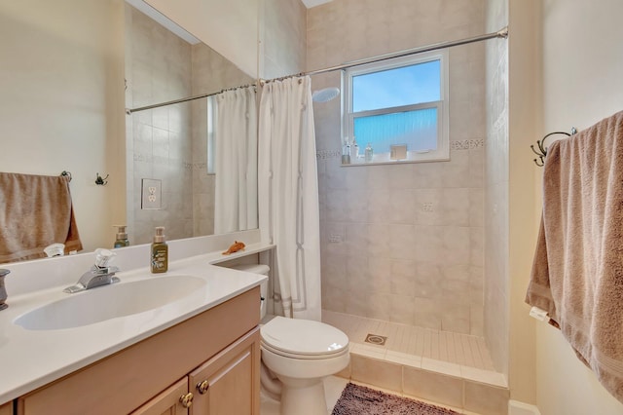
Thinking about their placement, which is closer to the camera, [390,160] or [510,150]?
[510,150]

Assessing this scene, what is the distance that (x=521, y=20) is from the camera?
130 cm

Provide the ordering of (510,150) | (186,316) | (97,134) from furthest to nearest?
(510,150) > (97,134) > (186,316)

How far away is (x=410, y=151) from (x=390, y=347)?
4.87ft

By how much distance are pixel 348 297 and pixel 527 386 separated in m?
1.28

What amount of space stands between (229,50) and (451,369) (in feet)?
7.76

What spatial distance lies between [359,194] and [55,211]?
1.90m

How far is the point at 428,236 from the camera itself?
2.11 m

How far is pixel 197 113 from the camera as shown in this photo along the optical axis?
59.5 inches

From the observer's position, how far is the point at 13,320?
2.14 feet

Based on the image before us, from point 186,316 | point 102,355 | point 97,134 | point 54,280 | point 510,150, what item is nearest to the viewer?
point 102,355

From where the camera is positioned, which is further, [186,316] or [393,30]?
[393,30]

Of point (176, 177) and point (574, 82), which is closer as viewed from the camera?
point (574, 82)

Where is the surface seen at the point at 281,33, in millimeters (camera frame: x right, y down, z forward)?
(-241, -1413, 2176)

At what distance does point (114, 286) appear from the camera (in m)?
0.92

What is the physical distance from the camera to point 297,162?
5.91 feet

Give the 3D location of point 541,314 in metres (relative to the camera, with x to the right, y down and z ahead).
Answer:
(0.84, 0.39, 0.97)

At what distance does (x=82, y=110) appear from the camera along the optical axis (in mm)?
1008

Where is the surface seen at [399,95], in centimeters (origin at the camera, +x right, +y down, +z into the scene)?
(75, -95, 228)

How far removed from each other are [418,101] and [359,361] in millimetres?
1997

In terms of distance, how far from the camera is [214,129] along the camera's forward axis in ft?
5.41

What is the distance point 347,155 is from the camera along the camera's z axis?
7.74ft

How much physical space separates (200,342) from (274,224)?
1142 millimetres
